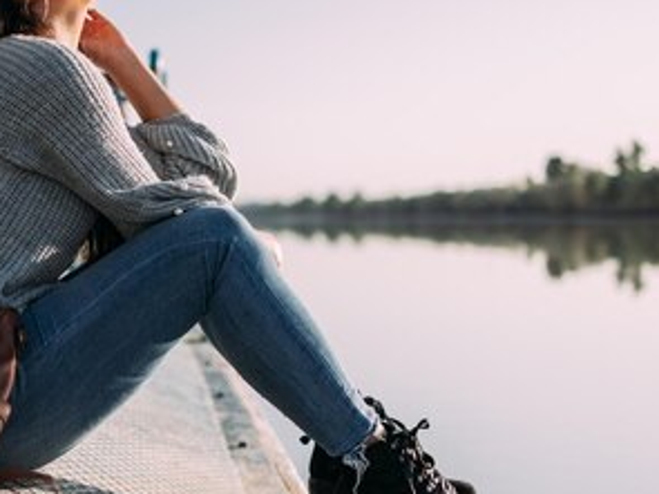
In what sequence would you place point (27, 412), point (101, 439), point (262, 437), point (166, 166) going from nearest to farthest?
point (27, 412)
point (166, 166)
point (101, 439)
point (262, 437)

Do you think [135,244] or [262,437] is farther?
[262,437]

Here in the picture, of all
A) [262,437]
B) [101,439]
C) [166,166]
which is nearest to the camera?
[166,166]

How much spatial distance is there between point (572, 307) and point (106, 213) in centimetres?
867

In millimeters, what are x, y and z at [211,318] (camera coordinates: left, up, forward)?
(170, -102, 1686)

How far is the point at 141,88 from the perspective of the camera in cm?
208

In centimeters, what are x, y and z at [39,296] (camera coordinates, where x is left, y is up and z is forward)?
(41, -7, 166)

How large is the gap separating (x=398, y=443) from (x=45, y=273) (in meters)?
0.57

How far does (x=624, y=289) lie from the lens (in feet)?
38.9

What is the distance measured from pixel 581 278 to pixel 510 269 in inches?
109

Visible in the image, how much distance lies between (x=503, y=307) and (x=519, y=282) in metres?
3.35

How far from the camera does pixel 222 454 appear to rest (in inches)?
98.5

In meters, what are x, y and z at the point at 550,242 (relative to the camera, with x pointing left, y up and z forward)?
(-5.60, 0.12, 30.36)

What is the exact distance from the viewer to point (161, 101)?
207cm

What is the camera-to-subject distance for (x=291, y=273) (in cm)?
1690

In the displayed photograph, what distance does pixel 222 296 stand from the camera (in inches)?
65.2

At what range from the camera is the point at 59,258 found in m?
1.71

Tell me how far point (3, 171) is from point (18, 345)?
255mm

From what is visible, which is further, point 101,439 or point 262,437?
point 262,437

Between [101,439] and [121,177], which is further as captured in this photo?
[101,439]

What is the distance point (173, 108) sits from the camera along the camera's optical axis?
6.74 feet

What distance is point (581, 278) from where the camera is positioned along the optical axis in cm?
1398

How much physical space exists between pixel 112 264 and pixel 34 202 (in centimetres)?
14
